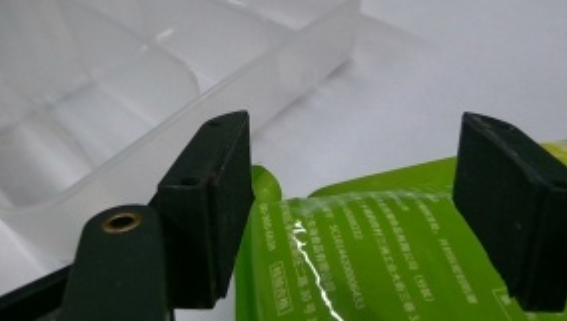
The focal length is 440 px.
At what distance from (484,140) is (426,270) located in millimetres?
82

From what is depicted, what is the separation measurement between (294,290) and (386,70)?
0.566ft

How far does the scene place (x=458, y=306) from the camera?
14.9cm

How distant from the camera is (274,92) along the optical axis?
236 millimetres

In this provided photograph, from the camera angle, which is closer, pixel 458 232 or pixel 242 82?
pixel 458 232

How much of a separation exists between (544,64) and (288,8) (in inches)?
7.15

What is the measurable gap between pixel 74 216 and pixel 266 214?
7.3 cm

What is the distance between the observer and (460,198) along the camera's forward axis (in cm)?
10.2

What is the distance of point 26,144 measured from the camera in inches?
10.01

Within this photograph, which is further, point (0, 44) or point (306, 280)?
point (0, 44)

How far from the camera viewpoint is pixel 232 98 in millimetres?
207

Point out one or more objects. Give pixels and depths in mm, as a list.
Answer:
- bin (124, 60): 244 mm
- pouch (394, 270): 158 mm

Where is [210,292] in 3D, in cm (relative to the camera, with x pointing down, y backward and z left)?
(2.3, -7.8, 1.2)

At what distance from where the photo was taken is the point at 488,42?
0.29 meters

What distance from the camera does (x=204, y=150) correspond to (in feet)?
0.28

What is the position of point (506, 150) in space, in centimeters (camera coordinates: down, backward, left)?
(-0.2, -8.1, -4.3)

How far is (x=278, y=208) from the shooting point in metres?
0.18

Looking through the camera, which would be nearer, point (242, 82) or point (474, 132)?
point (474, 132)
